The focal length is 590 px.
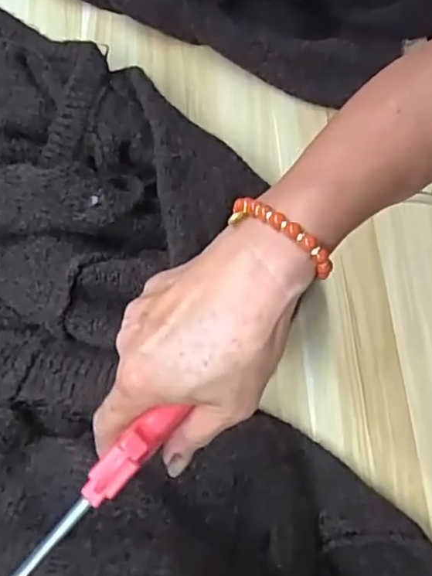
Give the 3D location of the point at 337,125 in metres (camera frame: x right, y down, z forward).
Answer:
(0.066, -0.089, 0.313)

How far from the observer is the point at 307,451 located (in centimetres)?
53.4

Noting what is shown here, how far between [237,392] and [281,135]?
0.41 m

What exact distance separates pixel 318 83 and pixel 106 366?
1.218 ft

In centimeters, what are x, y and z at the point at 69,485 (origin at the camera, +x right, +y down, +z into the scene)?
(-10.5, 13.8, 45.9)

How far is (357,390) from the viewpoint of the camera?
551 millimetres

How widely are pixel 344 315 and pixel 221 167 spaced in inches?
7.01

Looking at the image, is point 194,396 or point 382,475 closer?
point 194,396

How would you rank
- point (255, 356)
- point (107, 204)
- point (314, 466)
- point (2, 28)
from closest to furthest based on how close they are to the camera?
point (255, 356) < point (107, 204) < point (314, 466) < point (2, 28)

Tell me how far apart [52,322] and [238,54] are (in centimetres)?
34.9

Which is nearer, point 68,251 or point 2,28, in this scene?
point 68,251

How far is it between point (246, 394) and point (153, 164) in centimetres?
30.7

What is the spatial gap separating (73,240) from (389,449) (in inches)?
12.94

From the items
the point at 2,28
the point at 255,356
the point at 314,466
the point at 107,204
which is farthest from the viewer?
the point at 2,28

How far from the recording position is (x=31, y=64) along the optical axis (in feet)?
1.85

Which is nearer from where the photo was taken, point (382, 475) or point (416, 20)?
point (382, 475)

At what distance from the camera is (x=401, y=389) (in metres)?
0.55

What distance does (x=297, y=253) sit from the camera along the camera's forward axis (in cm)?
27.8

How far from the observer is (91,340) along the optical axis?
486mm

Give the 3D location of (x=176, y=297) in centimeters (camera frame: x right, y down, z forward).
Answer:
(-1.9, 0.3, 29.7)

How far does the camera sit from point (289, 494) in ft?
1.59

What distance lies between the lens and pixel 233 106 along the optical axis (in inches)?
25.33

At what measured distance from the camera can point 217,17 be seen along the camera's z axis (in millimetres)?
598
